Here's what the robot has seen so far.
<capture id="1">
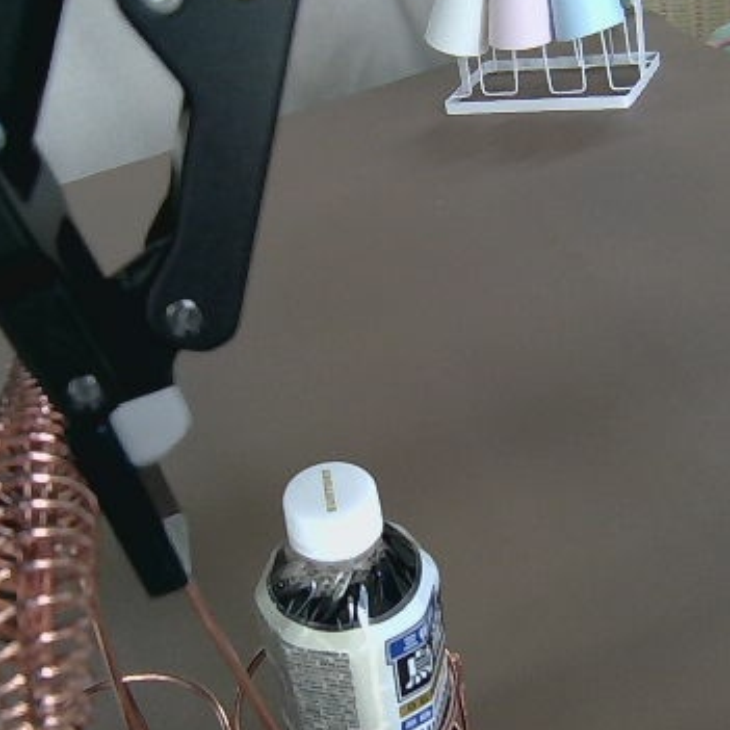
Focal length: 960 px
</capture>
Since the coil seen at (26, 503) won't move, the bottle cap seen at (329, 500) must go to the left in the image to meet it.
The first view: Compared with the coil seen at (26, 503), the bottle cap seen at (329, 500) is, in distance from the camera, farther.
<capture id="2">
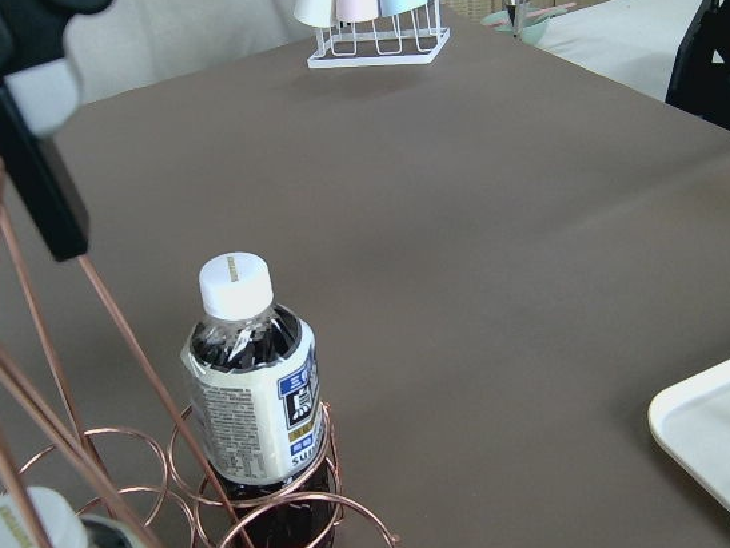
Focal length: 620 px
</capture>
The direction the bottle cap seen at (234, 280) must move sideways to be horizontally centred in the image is right.
